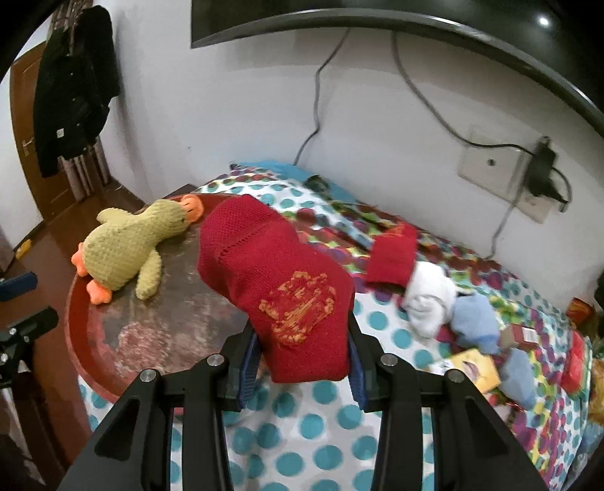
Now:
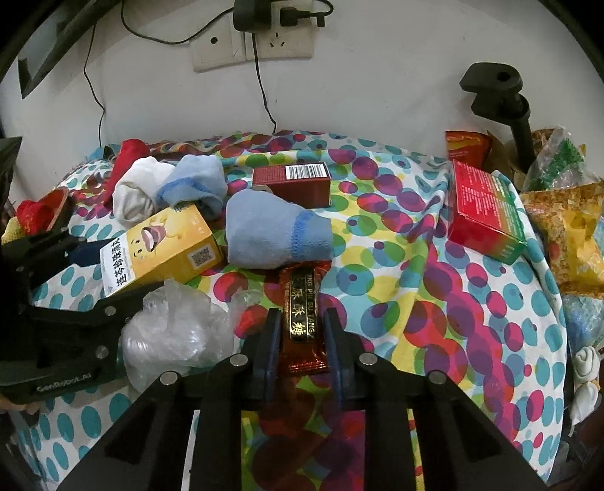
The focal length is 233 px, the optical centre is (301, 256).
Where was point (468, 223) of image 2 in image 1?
[569, 378]
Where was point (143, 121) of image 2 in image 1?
[372, 176]
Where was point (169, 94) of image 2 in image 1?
[420, 173]
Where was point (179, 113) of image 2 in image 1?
[420, 197]
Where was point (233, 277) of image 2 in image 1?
[494, 396]
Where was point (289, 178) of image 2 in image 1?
[525, 339]
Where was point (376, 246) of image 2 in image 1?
[538, 384]
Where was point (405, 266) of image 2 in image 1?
[546, 398]
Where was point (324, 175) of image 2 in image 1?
[536, 341]
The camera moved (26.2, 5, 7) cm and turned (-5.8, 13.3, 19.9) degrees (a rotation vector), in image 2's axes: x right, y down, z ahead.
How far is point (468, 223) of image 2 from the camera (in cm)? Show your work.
Match in image 1: (569, 378)
Lens distortion: too large to triangulate
Depth by eye ≈ 14.6 cm
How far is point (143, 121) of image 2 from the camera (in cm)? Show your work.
Match in image 1: (372, 176)
Lens distortion: too large to triangulate
Depth by eye ≈ 29.5 cm
